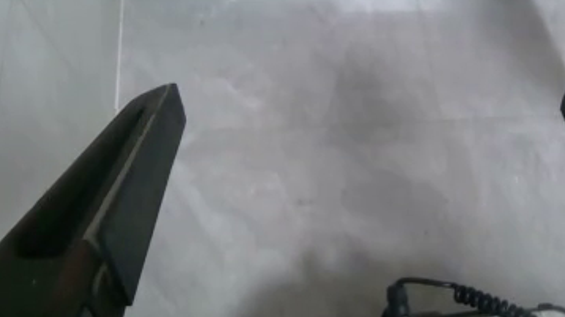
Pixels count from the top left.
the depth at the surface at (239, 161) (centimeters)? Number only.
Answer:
86.0
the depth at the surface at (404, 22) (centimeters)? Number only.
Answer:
95.2
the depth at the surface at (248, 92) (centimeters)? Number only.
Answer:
89.4
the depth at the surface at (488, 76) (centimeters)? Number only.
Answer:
93.0
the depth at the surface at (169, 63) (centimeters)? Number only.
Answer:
89.6
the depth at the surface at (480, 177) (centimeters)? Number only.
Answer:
87.0
